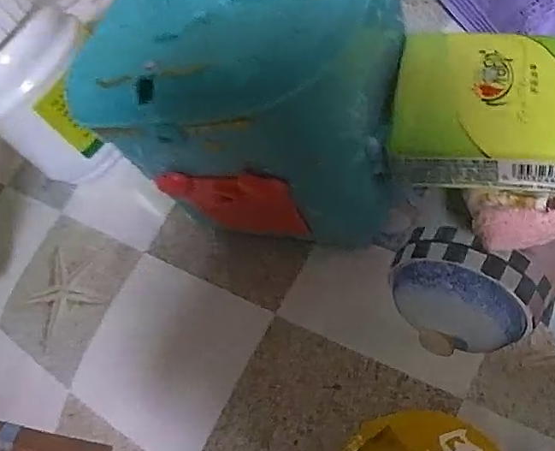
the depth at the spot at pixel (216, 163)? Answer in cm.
13.4 centimeters

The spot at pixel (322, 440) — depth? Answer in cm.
14.4 centimeters

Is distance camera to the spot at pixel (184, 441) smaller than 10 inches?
yes

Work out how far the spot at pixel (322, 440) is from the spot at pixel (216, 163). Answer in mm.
84 millimeters

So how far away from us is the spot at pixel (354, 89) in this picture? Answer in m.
0.117 meters

